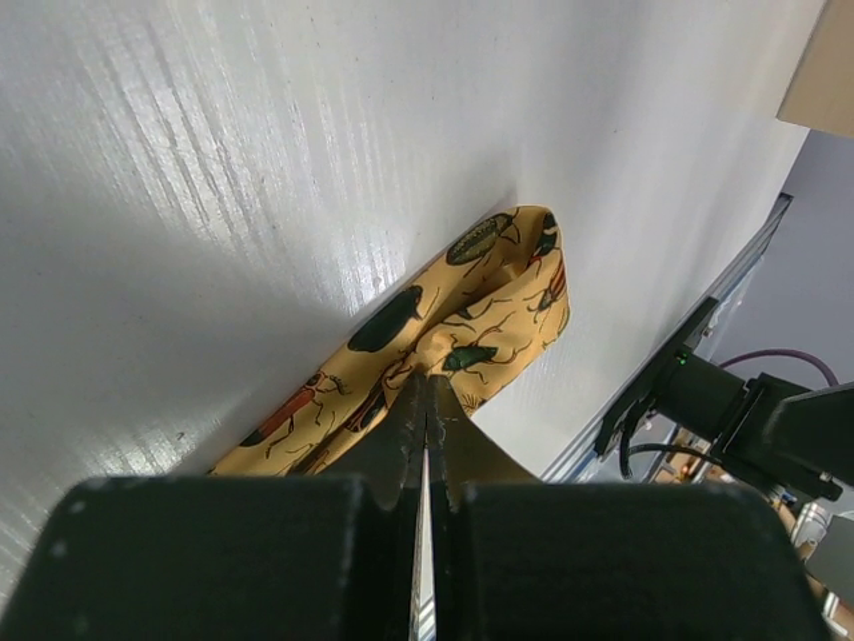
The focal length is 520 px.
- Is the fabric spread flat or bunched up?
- The fabric is bunched and folded into a narrow strip.
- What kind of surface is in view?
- It is a smooth, shiny white surface with faint streaks of reflected light.
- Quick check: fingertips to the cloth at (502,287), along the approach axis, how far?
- About 21 mm, forward only.
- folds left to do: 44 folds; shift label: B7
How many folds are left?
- 44 folds
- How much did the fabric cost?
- I can't tell the fabric's price from a photo.
